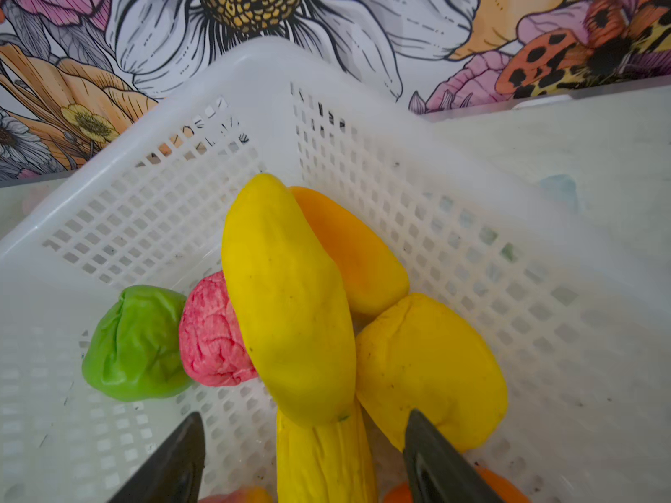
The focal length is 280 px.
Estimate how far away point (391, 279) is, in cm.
16.1
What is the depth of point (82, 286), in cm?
22.6
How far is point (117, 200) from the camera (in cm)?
20.8
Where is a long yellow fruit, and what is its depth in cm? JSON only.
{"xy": [318, 461], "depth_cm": 13.6}
